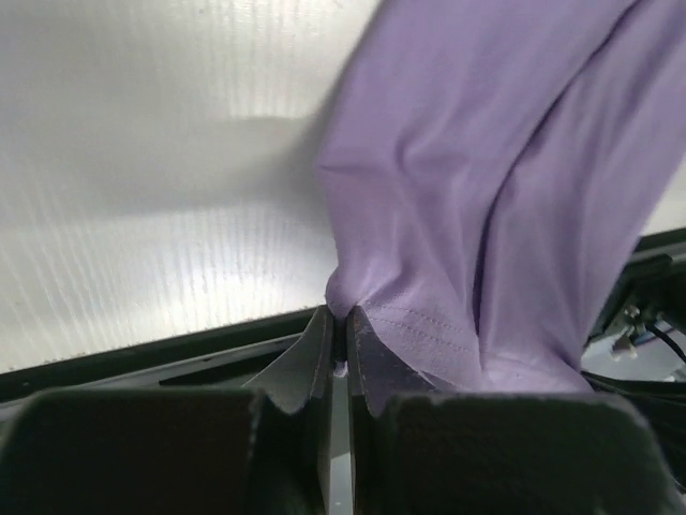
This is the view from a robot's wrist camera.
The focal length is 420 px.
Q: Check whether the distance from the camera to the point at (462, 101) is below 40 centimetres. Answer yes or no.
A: yes
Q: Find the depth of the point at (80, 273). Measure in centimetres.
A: 15.8
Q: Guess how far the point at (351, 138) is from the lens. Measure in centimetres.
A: 16.6
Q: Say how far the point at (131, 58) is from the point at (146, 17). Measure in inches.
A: 0.5
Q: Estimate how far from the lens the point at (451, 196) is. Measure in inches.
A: 7.9
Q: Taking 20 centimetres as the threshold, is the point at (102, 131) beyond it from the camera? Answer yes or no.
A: no
